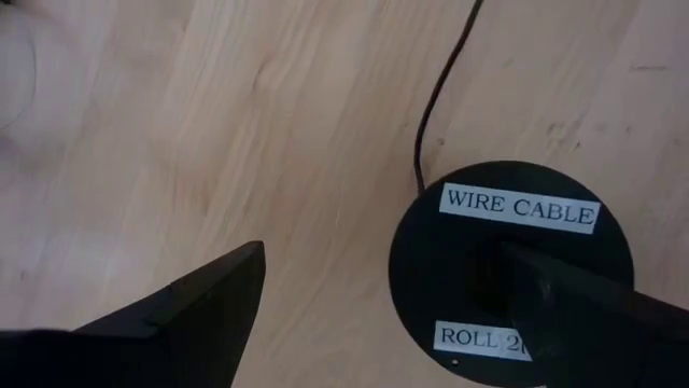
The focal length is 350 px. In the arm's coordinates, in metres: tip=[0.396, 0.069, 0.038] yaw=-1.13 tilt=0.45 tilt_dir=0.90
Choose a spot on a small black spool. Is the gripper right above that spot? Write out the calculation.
Small black spool: at (444, 274)
Where the gripper would land: (389, 247)
Error right in the image ≈ 0.020 m
Error up in the image ≈ -0.005 m
Image right, in the arm's axes = (cos(yaw), sin(yaw)) = (cos(-1.13), sin(-1.13)) = (0.427, -0.904)
Image up, in the arm's axes = (-sin(yaw), cos(yaw)) = (0.904, 0.427)
Move = error right × image right + error up × image up = 0.020 × (0.427, -0.904) + (-0.005) × (0.904, 0.427) = (0.004, -0.020) m
Target = tip + move = (0.396, 0.069) + (0.004, -0.020) = (0.400, 0.049) m
Length of the move = √(0.004² + (-0.020)²) = 0.02040 m
Lined up (within 0.02 m)? 0.02040 ≥ 0.02, so no
